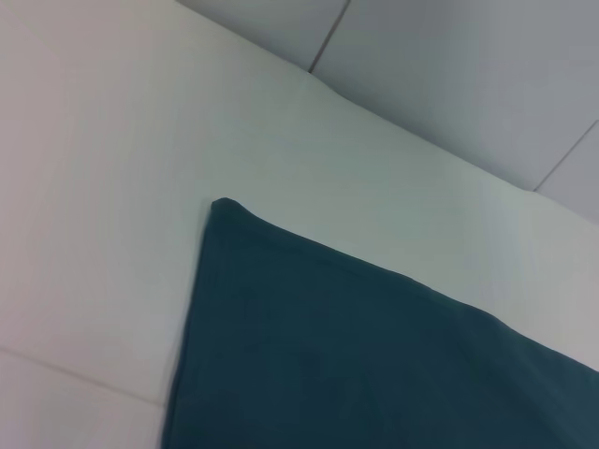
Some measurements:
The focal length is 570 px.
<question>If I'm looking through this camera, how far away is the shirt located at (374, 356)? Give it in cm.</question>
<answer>40.2 cm</answer>
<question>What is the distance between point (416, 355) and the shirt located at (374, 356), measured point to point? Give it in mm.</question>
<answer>43 mm</answer>
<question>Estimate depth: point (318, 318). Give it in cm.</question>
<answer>40.4 cm</answer>
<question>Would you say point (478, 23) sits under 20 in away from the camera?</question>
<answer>no</answer>
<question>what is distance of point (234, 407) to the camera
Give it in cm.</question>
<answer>31.3 cm</answer>
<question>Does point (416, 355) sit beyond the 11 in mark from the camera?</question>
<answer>yes</answer>
